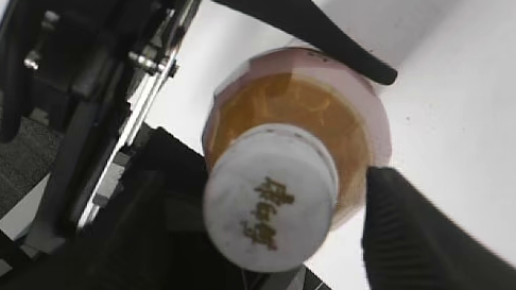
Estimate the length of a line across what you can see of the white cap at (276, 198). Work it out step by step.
Physical size ~ 2.9 cm
Endpoints: (207, 182), (333, 212)
Size in pixels = sqrt((333 - 207)**2 + (212 - 182)**2) = 130 px
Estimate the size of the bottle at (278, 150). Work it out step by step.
Physical size ~ 5.8 cm
Endpoints: (218, 90), (346, 218)
Size in pixels = sqrt((346 - 218)**2 + (218 - 90)**2) = 181 px
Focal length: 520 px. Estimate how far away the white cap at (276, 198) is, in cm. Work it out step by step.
Distance = focal length * physical size / size in pixels = 520 * 2.9 / 130 = 11.6 cm
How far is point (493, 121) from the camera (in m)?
0.316
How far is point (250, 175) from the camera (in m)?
0.114
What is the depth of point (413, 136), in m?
0.327
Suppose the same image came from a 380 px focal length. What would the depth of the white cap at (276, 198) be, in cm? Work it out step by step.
Distance = focal length * physical size / size in pixels = 380 * 2.9 / 130 = 8.5 cm
